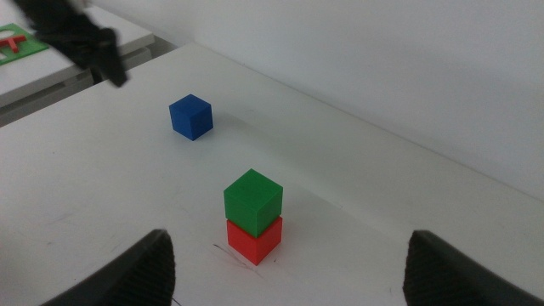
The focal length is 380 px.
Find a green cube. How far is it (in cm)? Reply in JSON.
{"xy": [253, 195], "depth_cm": 44.2}
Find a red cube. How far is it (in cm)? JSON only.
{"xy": [252, 246], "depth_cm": 47.7}
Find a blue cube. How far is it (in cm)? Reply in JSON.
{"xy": [191, 109], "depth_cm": 64.4}
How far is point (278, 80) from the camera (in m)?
0.81
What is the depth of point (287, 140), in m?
0.67
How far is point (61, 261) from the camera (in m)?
0.49
